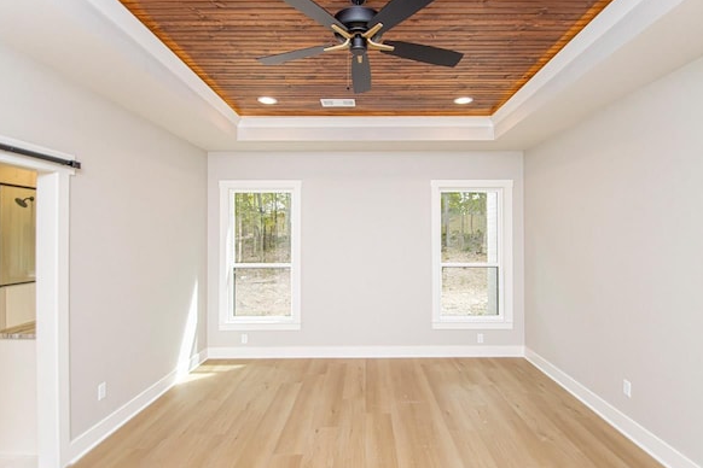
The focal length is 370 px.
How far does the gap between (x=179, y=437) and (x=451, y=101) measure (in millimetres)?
3791

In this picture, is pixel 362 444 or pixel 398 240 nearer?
pixel 362 444

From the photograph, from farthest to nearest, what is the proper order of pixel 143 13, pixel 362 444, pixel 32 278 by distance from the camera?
1. pixel 32 278
2. pixel 362 444
3. pixel 143 13

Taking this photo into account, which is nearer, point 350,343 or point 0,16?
point 0,16

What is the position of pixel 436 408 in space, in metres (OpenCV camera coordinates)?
(0.77, 1.56, 3.29)

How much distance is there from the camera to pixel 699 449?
2196 millimetres

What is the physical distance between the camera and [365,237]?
473 centimetres

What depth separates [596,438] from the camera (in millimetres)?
2763

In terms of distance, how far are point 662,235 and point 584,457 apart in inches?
64.4

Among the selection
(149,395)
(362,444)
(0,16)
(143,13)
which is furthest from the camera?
(149,395)

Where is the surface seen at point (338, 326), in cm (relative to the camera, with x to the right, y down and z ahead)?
(-16, 117, 472)

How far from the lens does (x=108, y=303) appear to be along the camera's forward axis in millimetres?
2990

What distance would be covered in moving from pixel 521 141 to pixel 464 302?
2.09 m

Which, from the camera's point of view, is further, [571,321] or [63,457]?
[571,321]

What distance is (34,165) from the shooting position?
7.64 ft

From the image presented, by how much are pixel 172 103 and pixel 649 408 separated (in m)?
4.29

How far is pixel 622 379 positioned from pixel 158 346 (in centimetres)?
412

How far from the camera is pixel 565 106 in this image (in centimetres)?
305

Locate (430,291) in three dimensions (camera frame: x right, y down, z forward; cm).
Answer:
(102, 73, 470)

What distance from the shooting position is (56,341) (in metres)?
2.50

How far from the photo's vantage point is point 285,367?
4.39 m

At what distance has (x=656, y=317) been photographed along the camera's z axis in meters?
2.55

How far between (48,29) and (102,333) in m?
2.10
